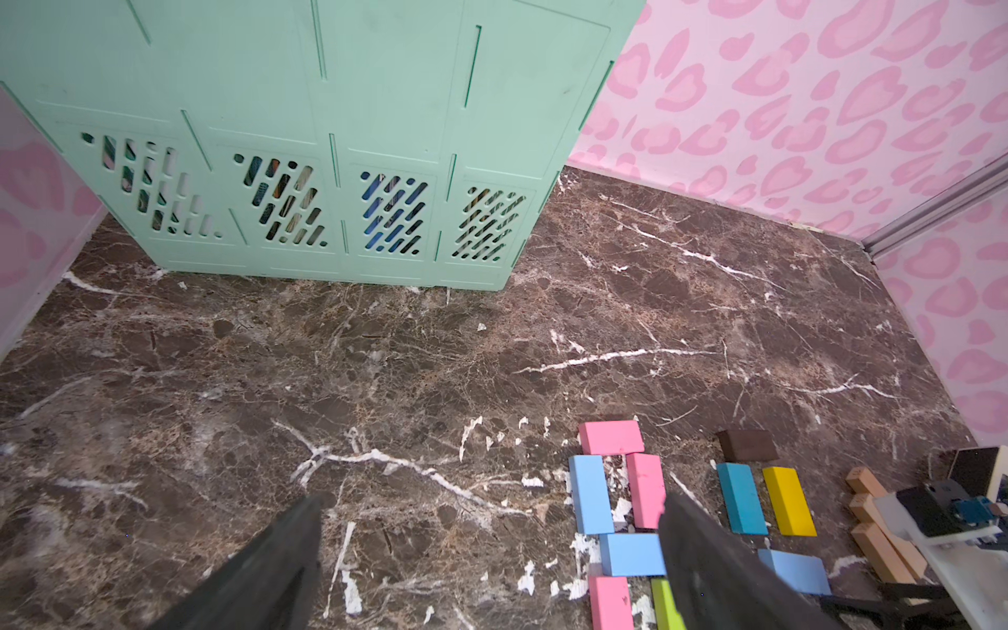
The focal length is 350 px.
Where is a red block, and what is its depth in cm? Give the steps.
Pixel: (607, 438)
Edges: (580, 439), (641, 436)
Apparent size = √((641 − 580)² + (439 − 436)²) = 61 px
Real size ≈ 6.3 cm
Distance from the camera = focal length × real size ÷ apparent size = 350 × 6.3 ÷ 61 = 36.1 cm
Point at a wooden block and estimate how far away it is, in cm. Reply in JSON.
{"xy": [789, 502], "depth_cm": 36.1}
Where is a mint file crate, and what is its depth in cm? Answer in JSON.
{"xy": [348, 140], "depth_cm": 23.3}
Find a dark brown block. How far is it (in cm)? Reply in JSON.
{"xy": [747, 444], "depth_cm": 38.7}
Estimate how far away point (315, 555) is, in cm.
8.8
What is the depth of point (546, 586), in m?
0.29
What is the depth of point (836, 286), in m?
0.59
